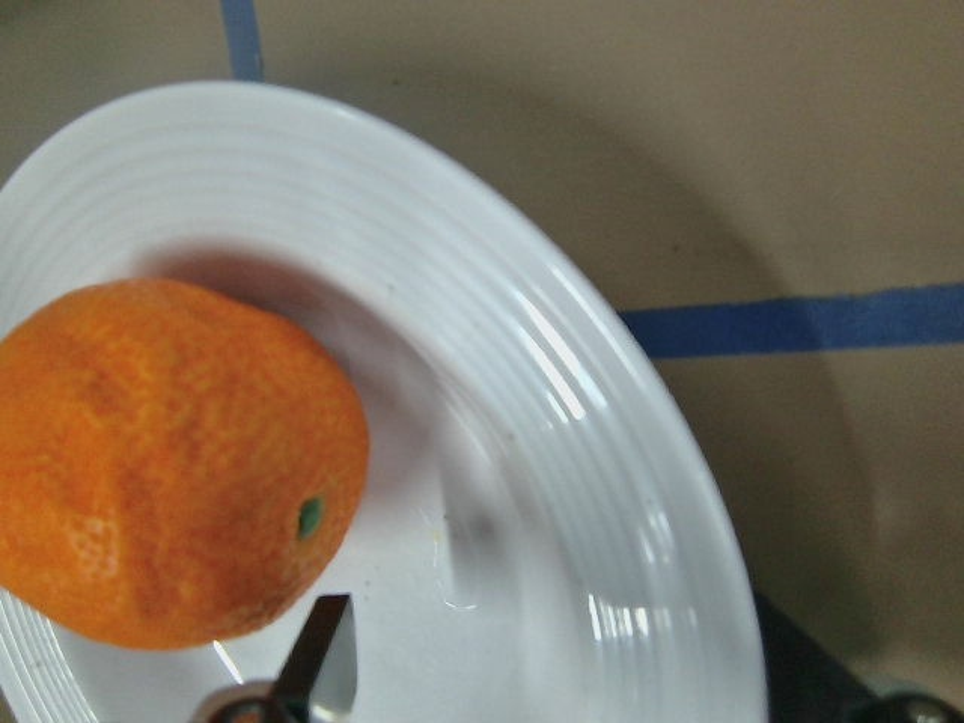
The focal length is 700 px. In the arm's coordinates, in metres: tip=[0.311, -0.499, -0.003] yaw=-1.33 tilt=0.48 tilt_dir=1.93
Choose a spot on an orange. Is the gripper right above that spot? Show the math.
Orange: at (186, 436)
Spot straight below the gripper: (538, 618)
Gap right in the picture ≈ -0.040 m
Gap up in the picture ≈ 0.053 m
Picture right, in the arm's axes = (cos(yaw), sin(yaw)) = (cos(-1.33), sin(-1.33)) = (0.238, -0.971)
Picture up, in the arm's axes = (-sin(yaw), cos(yaw)) = (0.971, 0.238)
Move = gap right × picture right + gap up × picture up = -0.040 × (0.238, -0.971) + 0.053 × (0.971, 0.238) = (0.042, 0.051) m
Target = tip + move = (0.311, -0.499) + (0.042, 0.051) = (0.353, -0.448) m
Distance to move = √(0.042² + 0.051²) = 0.066 m
Lined up (within 0.02 m)? 0.066 ≥ 0.02, so no
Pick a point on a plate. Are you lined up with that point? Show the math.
Plate: at (536, 564)
Spot straight below the gripper: (538, 618)
Gap right in the picture ≈ 0.006 m
Gap up in the picture ≈ 0.019 m
Picture right, in the arm's axes = (cos(yaw), sin(yaw)) = (cos(-1.33), sin(-1.33)) = (0.238, -0.971)
Picture up, in the arm's axes = (-sin(yaw), cos(yaw)) = (0.971, 0.238)
Move = gap right × picture right + gap up × picture up = 0.006 × (0.238, -0.971) + 0.019 × (0.971, 0.238) = (0.020, -0.001) m
Target = tip + move = (0.311, -0.499) + (0.020, -0.001) = (0.331, -0.500) m
Distance to move = √(0.020² + (-0.001)²) = 0.02002 m
Lined up (within 0.02 m)? 0.02002 ≥ 0.02, so no
